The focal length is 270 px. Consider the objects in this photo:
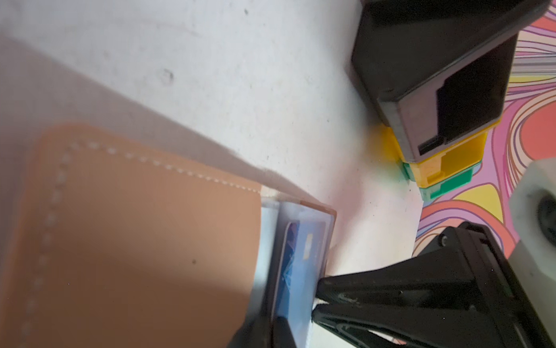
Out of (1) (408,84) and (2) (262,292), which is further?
(1) (408,84)

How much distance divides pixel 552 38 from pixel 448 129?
27.21 inches

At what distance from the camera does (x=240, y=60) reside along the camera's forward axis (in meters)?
0.08

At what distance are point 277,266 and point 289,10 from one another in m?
0.08

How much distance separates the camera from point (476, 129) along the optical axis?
0.21 metres

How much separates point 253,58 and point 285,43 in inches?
0.69

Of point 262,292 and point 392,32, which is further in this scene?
point 392,32

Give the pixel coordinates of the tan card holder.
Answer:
(134, 278)

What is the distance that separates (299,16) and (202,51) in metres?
0.05

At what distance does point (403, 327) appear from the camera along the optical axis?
125 millimetres

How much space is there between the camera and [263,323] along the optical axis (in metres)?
0.09

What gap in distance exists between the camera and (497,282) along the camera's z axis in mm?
137

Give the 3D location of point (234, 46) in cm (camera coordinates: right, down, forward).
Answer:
(-1.2, -3.3, 7.4)

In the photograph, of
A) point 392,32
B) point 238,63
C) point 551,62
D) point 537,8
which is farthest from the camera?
point 551,62

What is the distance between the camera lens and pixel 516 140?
71.7 centimetres

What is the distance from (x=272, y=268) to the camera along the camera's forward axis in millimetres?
93

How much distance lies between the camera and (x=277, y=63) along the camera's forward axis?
0.293 ft

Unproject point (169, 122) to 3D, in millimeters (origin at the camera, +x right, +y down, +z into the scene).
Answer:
(-26, -11, 62)
